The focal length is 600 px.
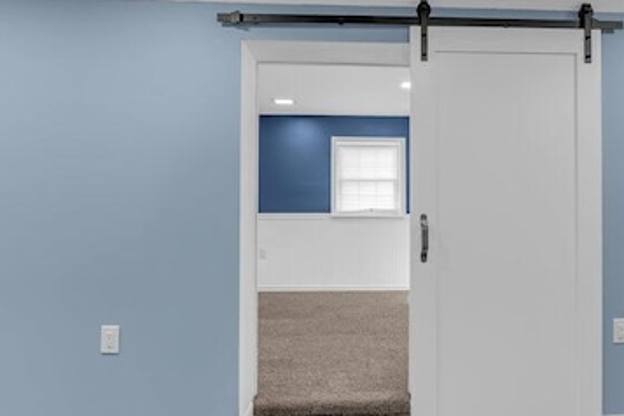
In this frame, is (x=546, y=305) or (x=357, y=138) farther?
(x=357, y=138)

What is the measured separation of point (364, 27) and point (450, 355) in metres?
1.65

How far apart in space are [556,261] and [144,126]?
2.08 metres

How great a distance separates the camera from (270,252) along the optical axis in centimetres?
743

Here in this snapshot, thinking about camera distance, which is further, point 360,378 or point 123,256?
point 360,378

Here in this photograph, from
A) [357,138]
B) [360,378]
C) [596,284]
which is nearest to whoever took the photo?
[596,284]

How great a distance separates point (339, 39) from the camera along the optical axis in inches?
115

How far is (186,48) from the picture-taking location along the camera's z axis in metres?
2.94

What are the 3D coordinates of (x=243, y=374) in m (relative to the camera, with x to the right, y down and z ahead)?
(-0.32, 0.82, 3.02)

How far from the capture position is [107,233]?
9.72 feet

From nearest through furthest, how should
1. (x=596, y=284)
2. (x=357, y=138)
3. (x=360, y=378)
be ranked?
(x=596, y=284), (x=360, y=378), (x=357, y=138)

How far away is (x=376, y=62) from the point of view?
10.0 ft

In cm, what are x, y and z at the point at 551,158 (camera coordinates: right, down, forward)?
(116, -24, 278)

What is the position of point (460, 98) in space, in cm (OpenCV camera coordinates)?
(72, -53, 281)

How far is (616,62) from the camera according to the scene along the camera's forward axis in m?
2.81

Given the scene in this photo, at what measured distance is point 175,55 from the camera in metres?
2.94

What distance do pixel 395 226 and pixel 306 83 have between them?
237 centimetres

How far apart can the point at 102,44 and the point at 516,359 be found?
2.48 meters

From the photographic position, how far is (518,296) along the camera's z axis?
2798mm

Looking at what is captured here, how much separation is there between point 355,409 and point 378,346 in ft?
4.03

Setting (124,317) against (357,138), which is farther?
(357,138)

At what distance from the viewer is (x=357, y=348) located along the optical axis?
4.36 metres

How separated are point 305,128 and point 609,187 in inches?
199
